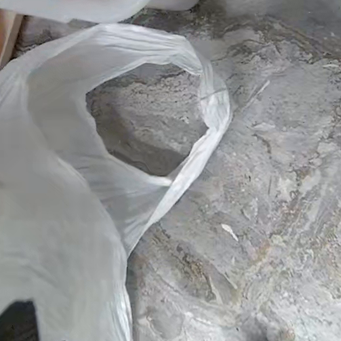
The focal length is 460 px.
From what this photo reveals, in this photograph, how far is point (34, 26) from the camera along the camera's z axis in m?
0.440

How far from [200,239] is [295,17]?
0.158 metres

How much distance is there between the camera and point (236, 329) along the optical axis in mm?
317

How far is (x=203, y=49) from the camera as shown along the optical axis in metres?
0.336

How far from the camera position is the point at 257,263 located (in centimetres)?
31.0

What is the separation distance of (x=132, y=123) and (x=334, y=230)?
0.561 feet

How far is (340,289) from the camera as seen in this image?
282 millimetres

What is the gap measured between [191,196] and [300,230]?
80mm

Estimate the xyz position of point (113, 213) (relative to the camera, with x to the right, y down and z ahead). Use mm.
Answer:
(-42, 26, 357)

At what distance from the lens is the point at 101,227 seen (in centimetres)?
35.7

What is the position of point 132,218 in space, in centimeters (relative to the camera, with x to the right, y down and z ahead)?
(-2.8, 3.0, 35.8)

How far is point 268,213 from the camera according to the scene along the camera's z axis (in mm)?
306

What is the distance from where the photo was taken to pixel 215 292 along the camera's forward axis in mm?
325

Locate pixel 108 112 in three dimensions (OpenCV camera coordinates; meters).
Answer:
(-0.051, -0.047, 0.382)

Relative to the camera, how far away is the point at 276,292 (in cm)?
30.3

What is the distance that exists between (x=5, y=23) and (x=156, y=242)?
0.268 metres
